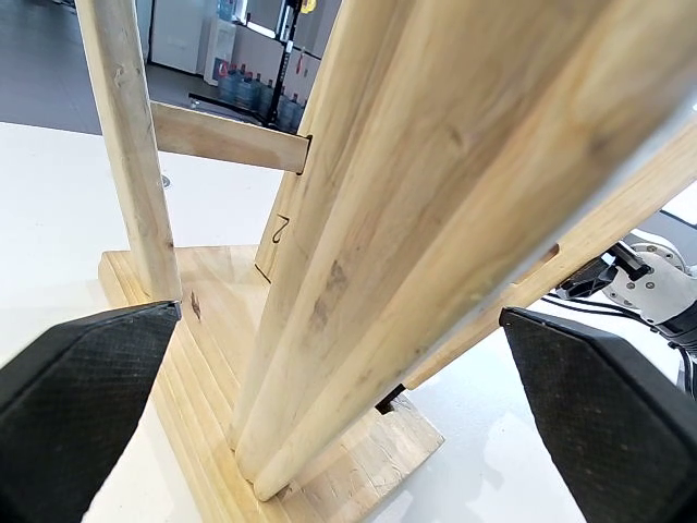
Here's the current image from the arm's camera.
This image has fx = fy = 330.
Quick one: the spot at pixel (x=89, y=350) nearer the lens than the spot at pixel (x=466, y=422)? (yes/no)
yes
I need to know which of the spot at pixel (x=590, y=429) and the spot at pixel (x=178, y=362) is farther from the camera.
spot at pixel (x=178, y=362)
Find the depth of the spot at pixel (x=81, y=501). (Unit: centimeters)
6.5
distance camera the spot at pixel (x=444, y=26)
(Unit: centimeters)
6.5
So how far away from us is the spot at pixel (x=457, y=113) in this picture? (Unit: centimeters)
6.8
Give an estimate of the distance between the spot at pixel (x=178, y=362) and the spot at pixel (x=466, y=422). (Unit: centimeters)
21.2
